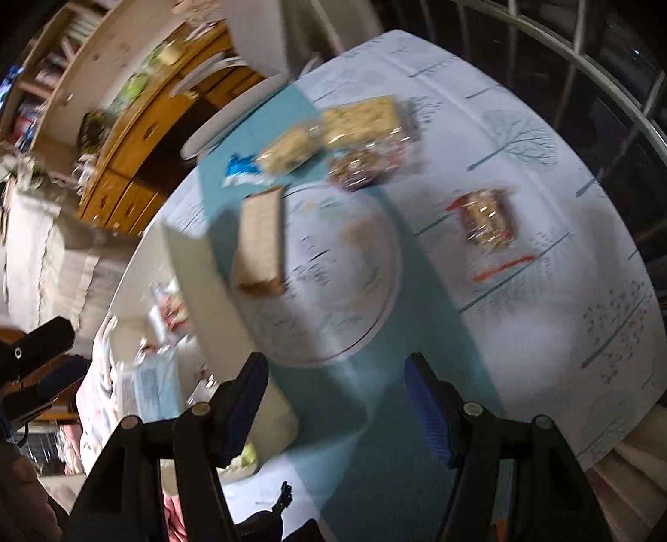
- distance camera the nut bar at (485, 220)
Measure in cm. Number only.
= 18.8
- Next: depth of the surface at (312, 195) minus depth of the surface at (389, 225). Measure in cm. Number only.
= 4.3
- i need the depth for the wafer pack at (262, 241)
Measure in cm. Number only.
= 29.4
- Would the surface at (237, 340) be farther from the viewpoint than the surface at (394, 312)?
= yes
